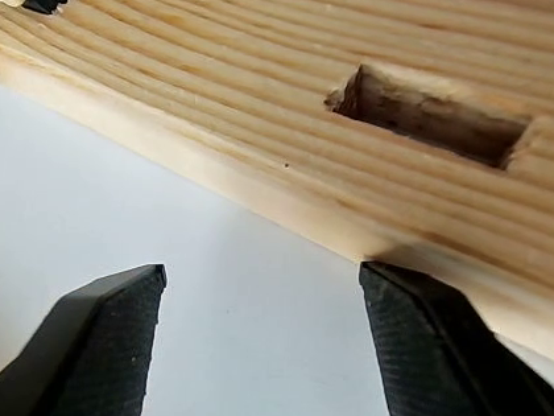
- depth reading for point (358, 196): 8.7 cm
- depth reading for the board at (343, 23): 10.7 cm
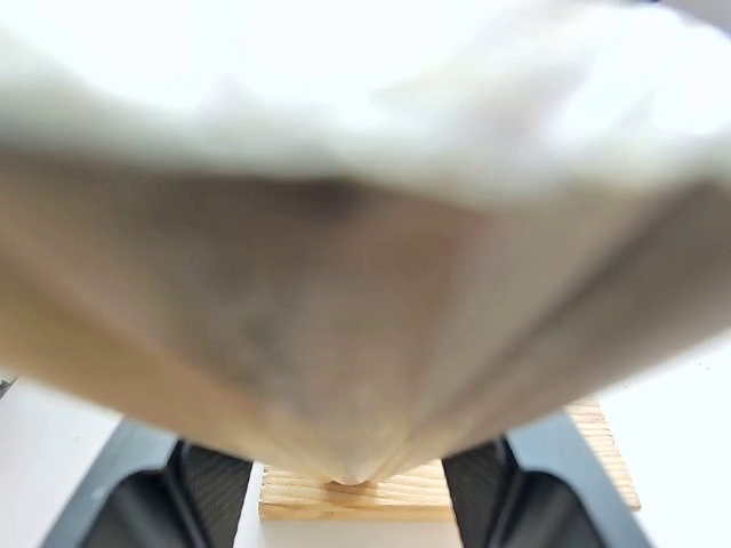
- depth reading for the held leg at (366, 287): 5.6 cm
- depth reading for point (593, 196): 7.2 cm
